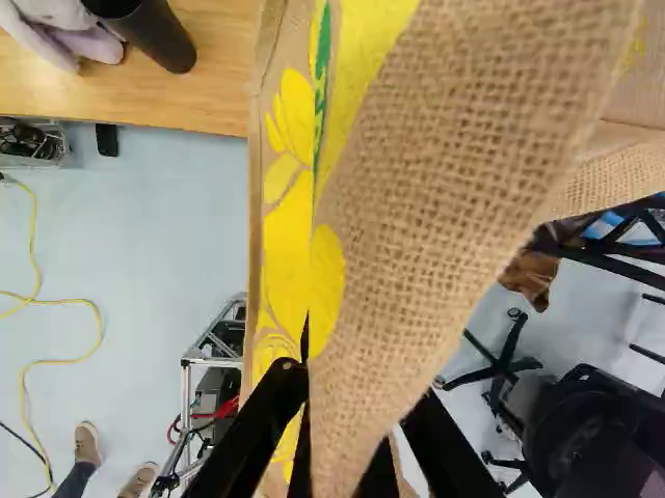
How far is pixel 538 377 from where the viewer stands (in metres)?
1.18

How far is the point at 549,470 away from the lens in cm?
89.3

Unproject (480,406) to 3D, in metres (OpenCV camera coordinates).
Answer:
(0.928, 0.990, 1.640)

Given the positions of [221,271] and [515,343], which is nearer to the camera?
[221,271]

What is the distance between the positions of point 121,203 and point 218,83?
99.5 centimetres

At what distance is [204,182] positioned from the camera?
1115 millimetres

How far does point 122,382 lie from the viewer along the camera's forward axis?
128.0 cm

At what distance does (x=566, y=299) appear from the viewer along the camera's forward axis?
1537mm

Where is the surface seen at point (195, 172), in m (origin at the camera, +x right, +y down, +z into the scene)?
(-0.653, -0.385, 1.103)

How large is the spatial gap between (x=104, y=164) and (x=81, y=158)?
9.4 centimetres

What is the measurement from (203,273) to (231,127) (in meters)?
0.93

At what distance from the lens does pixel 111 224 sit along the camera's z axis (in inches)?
43.54

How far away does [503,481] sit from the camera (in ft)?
6.00

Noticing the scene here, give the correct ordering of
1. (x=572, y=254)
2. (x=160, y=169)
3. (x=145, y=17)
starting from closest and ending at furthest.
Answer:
(x=145, y=17)
(x=572, y=254)
(x=160, y=169)

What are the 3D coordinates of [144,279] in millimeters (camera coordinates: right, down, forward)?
(-948, 101, 1181)

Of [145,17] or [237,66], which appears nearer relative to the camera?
[145,17]

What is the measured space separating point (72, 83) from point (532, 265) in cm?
166.8

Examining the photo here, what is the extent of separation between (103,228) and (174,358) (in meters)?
0.71

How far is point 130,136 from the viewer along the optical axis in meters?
1.04

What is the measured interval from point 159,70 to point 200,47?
0.08 metres

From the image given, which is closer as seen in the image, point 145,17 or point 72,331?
point 145,17

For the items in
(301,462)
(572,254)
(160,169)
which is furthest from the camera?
(160,169)

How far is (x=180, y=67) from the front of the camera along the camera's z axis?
421 mm
